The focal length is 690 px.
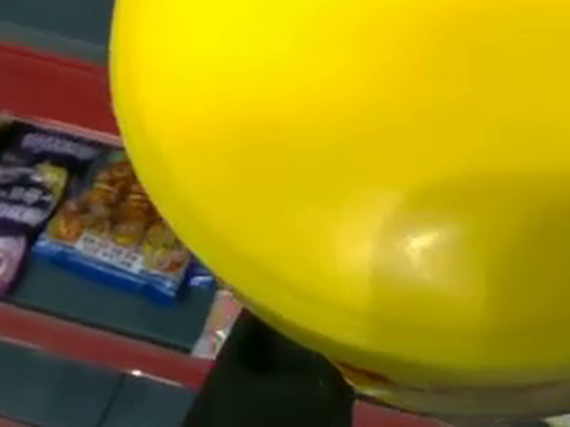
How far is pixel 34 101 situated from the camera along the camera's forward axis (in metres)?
0.380

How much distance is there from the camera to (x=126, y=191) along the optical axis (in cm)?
78.8

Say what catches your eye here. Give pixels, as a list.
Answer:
- round yellow plastic lid (503, 88)

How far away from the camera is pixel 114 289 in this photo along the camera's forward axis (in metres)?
0.756

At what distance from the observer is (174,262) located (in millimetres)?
740

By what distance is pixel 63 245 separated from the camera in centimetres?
76.6

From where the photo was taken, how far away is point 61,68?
365 millimetres

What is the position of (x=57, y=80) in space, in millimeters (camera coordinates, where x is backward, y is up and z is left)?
(-369, 67, 111)

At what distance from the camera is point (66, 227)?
0.774 meters

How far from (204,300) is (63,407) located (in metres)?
0.488

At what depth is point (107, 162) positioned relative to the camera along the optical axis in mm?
815

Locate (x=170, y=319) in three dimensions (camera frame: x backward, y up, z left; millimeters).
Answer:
(-734, -108, 111)
